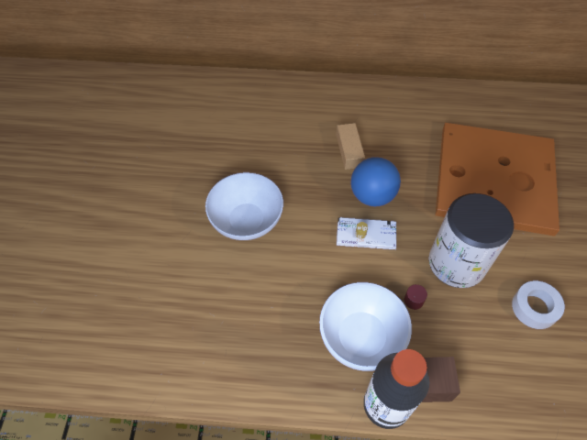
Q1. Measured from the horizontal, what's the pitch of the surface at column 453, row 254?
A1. 90°

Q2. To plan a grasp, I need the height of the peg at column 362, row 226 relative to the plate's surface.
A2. 0.02 m

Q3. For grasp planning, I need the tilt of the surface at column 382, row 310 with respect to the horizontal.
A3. 43°

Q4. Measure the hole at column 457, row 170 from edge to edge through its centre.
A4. 0.02 m

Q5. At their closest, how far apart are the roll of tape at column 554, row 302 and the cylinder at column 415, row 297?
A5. 0.11 m

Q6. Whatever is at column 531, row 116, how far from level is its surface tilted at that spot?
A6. 0°

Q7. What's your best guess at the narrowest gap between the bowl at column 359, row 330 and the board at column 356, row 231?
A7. 0.07 m

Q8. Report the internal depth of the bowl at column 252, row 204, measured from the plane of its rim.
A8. 0.03 m

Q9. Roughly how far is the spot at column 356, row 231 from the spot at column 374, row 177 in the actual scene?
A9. 0.07 m

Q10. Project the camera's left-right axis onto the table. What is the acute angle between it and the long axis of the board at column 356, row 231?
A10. 5°

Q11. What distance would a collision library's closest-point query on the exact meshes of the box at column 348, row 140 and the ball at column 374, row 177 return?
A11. 0.02 m

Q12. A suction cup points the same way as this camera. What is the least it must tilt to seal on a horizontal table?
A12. 32°

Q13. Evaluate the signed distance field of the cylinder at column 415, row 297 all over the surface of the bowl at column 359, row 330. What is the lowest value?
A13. 0.02 m

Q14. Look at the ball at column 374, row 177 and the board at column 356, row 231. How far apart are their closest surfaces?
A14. 0.02 m

